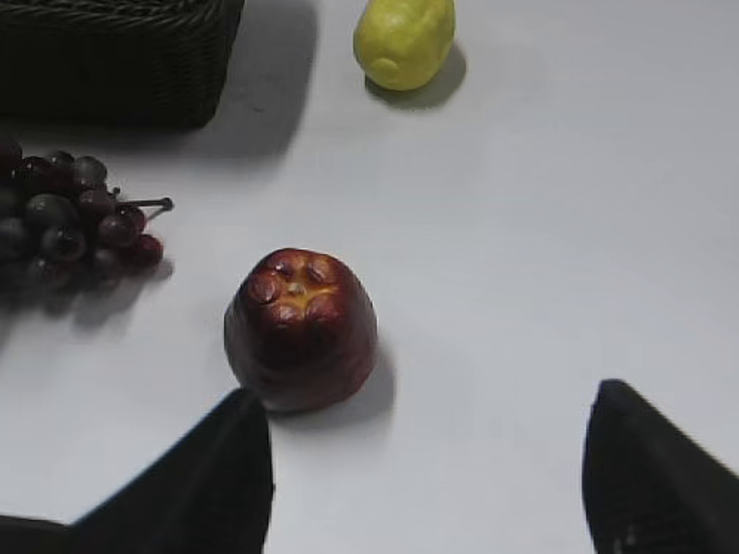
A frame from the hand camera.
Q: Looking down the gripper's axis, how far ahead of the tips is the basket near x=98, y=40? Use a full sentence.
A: The gripper's remaining advance to be level with the basket near x=98, y=40 is 349 millimetres.
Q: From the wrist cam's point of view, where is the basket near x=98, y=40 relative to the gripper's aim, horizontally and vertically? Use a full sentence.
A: The horizontal and vertical correction to target the basket near x=98, y=40 is 186 millimetres left and 31 millimetres up.
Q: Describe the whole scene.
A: Several pieces of fruit, possibly artificial, are spread out on a plain white surface. A dark red fruit sits near the middle, with dark grapes to its left, a yellow lemon at the top and a black woven basket in the top left corner. Two dark gripper fingers reach in from the bottom of the view.
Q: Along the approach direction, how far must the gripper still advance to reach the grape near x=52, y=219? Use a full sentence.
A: The axial distance from the jaws to the grape near x=52, y=219 is 270 millimetres.
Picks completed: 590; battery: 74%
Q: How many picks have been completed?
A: 590 picks have been completed.
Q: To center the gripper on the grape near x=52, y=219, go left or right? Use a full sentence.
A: The grape near x=52, y=219 lies to the gripper's left.
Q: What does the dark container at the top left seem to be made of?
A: Woven wicker or a wicker-like material.
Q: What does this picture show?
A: It shows a yellow lemon, a dark red apple-like fruit, a bunch of dark grapes and part of a black basket on a white surface, with two dark gripper fingers in front.
